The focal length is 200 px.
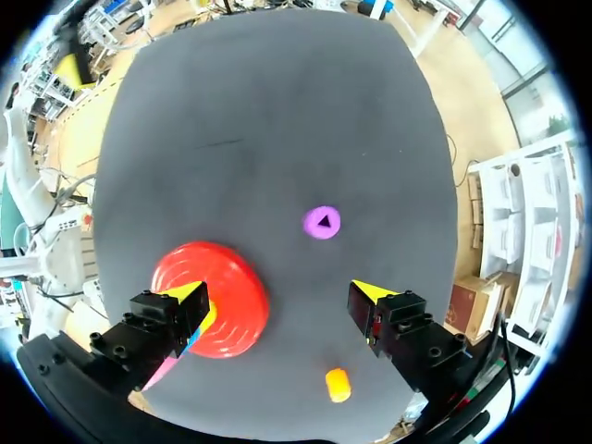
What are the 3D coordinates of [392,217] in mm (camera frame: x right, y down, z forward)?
(142, 2, 232)

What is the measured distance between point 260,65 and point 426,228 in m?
0.35

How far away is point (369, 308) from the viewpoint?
0.08m

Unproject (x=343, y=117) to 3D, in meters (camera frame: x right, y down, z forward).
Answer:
(0.080, -0.135, 0.236)

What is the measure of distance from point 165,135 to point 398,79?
0.40 meters

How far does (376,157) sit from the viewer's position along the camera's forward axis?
0.767ft

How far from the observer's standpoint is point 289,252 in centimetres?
23.7

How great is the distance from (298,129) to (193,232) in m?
0.19

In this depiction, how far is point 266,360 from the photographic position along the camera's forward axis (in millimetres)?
236

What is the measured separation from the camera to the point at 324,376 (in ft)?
0.76

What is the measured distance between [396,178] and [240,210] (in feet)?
0.69

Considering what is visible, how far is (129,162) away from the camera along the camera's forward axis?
9.79 inches

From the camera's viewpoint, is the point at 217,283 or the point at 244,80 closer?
the point at 217,283

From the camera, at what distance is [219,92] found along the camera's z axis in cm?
24.4

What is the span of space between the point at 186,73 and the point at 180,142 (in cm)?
15.0

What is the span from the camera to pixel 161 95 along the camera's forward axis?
0.25m

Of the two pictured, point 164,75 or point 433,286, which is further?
point 164,75

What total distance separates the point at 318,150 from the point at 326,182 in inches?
1.70

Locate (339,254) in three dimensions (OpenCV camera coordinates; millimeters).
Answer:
(67, 48, 234)

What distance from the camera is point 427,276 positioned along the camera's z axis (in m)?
0.23

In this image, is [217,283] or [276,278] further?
[276,278]
